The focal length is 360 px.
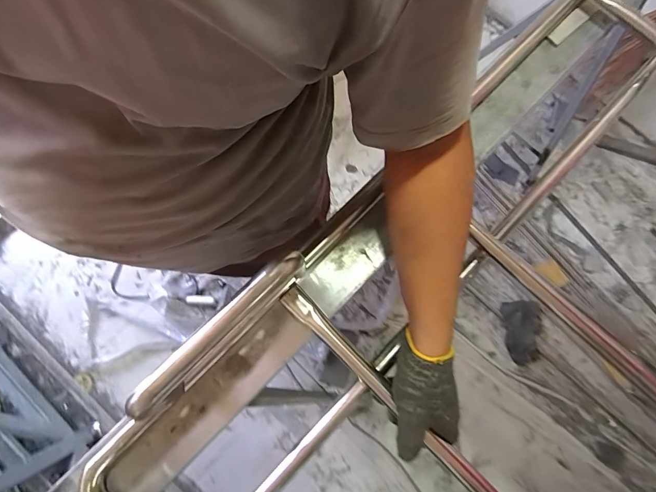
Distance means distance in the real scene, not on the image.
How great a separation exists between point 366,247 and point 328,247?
0.174 feet

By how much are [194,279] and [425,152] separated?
1.23 metres

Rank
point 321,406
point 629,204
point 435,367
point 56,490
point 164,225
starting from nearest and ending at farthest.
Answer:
point 164,225 < point 435,367 < point 56,490 < point 321,406 < point 629,204

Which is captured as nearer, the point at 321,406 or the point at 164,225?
the point at 164,225

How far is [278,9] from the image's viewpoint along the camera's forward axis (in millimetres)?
176

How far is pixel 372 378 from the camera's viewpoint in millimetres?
444

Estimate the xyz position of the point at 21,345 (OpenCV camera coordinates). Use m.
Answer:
(-1.158, 0.378, 1.357)

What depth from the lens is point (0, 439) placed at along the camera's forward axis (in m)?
1.14

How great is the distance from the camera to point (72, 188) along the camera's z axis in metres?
0.29

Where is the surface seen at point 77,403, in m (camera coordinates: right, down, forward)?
(-0.924, 0.583, 1.323)

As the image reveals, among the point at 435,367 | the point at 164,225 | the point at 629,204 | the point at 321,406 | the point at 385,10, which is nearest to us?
the point at 385,10

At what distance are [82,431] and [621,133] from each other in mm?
2542

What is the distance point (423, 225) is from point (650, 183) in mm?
1731

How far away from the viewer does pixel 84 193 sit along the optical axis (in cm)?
28.9

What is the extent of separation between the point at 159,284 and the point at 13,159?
3.981 feet

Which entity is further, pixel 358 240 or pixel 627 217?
pixel 627 217

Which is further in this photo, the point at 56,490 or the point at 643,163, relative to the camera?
the point at 643,163

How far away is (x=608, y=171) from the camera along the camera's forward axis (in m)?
1.56

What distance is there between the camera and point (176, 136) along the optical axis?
0.916 ft

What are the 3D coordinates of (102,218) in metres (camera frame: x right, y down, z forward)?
(-0.195, -0.024, 0.310)

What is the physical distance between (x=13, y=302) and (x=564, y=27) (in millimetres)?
1862

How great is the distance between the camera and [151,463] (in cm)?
43.9

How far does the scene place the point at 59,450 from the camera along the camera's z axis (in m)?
1.11
